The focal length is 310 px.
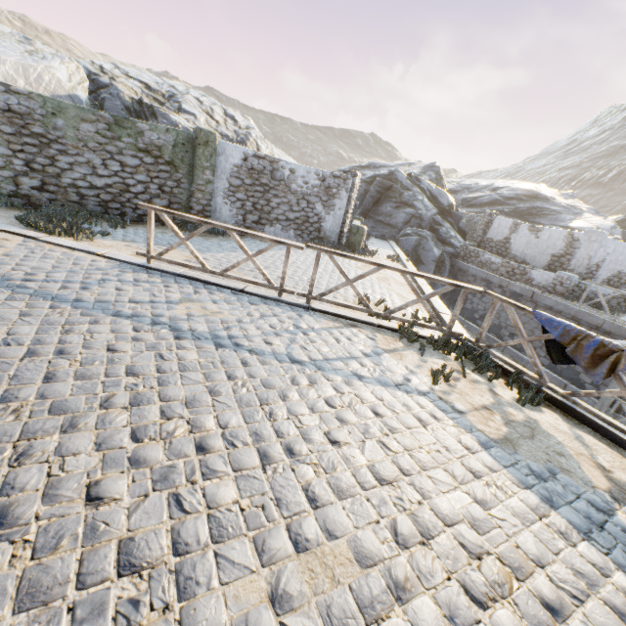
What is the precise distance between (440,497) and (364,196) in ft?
77.1

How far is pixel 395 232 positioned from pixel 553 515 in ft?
63.4

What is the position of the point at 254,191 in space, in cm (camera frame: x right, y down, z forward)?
(-214, -448, 1151)

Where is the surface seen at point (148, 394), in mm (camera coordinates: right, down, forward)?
(-1692, 838, 3213)

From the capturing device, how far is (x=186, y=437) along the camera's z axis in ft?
9.27

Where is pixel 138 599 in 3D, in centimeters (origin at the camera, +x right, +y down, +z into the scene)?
(-98, 160, 175)

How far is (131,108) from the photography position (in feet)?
38.2

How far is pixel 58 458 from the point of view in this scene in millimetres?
2393

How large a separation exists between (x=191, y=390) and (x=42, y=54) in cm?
1484

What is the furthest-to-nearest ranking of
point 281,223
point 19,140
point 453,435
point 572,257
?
point 572,257, point 281,223, point 19,140, point 453,435

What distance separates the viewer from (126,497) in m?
2.24

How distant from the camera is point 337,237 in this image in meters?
13.9

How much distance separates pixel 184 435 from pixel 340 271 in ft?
13.8

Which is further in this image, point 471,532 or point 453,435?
point 453,435

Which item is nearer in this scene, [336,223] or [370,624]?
[370,624]

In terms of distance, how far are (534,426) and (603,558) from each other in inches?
69.9

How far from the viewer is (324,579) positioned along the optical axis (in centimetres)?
203

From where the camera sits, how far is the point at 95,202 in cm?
955

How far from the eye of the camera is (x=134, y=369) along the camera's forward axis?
11.6 ft

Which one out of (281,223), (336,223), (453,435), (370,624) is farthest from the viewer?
(336,223)

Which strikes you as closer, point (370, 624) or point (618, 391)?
point (370, 624)

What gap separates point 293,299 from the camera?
6.56m

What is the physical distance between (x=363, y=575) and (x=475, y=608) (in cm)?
76
